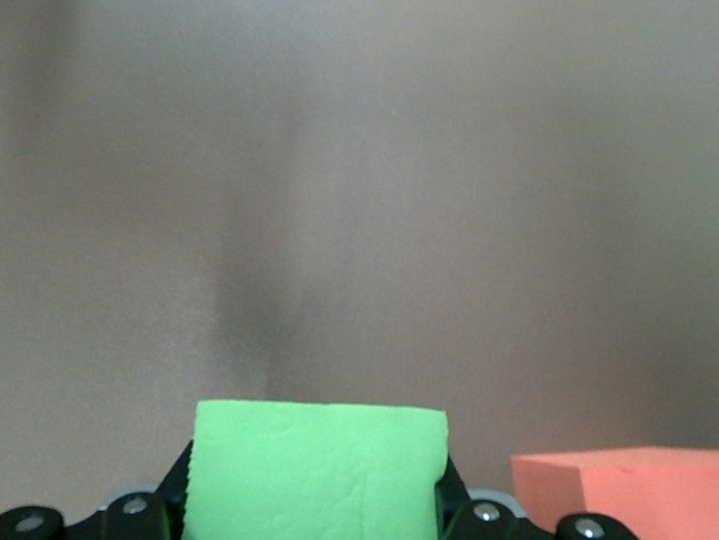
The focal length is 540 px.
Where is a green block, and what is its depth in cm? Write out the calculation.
Location: (310, 504)
Endpoints: (188, 498), (434, 507)
Apparent size = √((434 - 188)² + (507 - 498)²) = 246 px
True size ≈ 5.4 cm
Distance = focal length × true size / apparent size = 540 × 5.4 / 246 = 11.9 cm
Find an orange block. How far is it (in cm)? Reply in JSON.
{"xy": [705, 508], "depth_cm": 15.6}
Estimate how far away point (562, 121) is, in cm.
25.8
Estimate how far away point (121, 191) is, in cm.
23.3
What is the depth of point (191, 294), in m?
0.22
